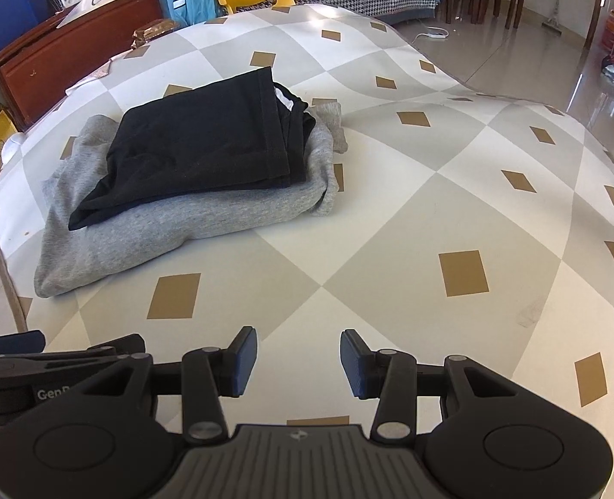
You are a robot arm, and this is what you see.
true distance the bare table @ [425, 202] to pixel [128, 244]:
293 millimeters
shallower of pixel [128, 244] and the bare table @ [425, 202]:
Pixel [128, 244]
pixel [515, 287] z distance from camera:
252 millimeters
